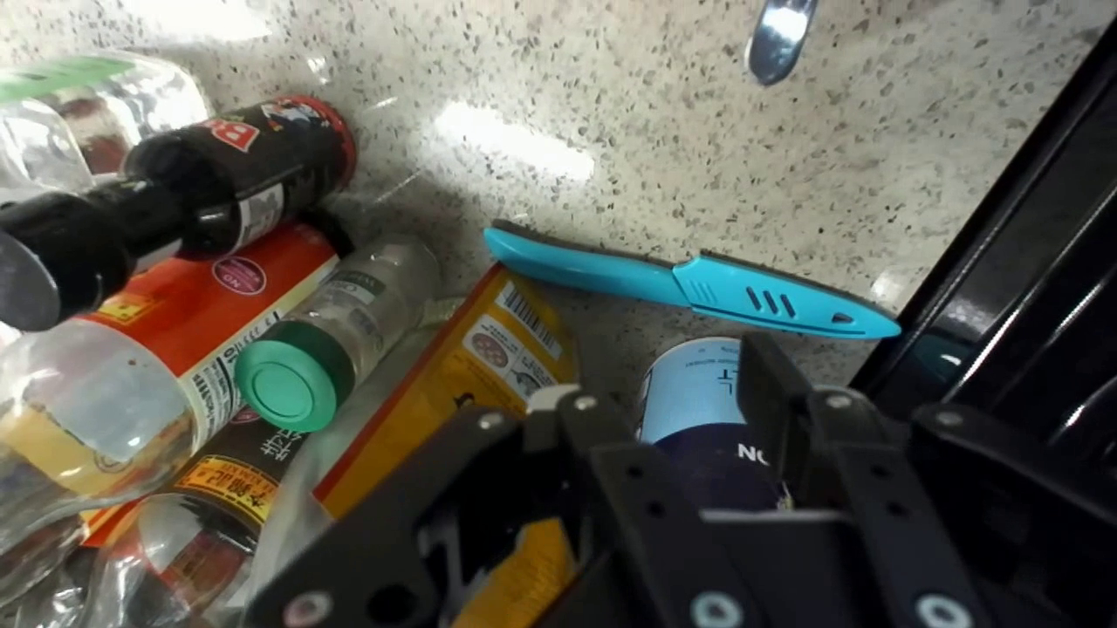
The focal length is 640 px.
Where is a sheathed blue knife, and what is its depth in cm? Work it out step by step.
Position in the image: (716, 284)
Endpoints: (485, 237), (896, 322)
Span in pixels = sqrt((896 - 485)^2 + (322 - 237)^2) = 420 px
True span ≈ 19.4 cm
Distance from the camera = focal length * true span / span in pixels = 640 * 19.4 / 420 = 29.6 cm
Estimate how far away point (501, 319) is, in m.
0.295
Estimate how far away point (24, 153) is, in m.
0.236
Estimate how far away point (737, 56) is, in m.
0.258
